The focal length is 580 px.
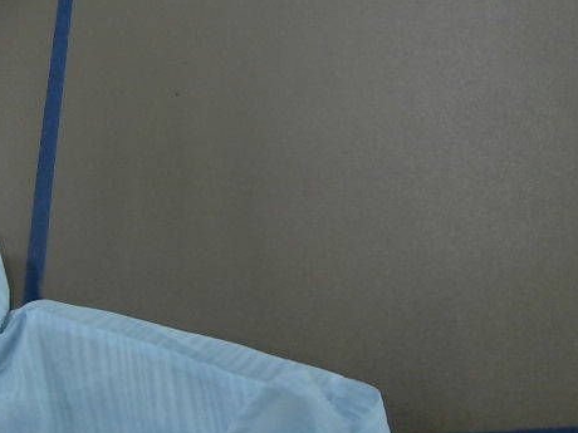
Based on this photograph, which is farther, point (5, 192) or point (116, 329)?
point (5, 192)

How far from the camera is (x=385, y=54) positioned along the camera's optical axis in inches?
12.13

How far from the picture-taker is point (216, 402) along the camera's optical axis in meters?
0.249

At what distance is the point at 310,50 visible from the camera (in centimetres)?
31.6

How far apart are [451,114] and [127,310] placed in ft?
0.604

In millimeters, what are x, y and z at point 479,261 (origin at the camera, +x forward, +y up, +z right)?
(260, -20, 84)

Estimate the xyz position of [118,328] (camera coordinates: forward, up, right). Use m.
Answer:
(0.269, -0.052, -0.079)

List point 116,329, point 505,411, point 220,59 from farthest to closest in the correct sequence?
point 220,59
point 116,329
point 505,411

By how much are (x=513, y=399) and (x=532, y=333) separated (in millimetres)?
28

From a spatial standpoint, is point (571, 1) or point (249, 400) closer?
point (249, 400)

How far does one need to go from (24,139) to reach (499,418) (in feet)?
0.909

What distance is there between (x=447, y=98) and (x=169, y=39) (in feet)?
0.529

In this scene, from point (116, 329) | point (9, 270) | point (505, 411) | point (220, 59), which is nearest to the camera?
point (505, 411)

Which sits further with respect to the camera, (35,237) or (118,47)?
(118,47)

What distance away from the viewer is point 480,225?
26.6cm

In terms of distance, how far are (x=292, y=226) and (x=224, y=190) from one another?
0.134 feet

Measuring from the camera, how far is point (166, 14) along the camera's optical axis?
0.341 meters

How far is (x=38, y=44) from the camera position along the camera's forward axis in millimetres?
347

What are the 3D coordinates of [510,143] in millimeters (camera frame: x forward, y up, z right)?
(279, 35, 105)

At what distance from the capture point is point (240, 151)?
299 mm

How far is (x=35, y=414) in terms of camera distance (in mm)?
257

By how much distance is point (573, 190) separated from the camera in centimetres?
26.6

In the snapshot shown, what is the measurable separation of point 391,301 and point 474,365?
0.042 meters
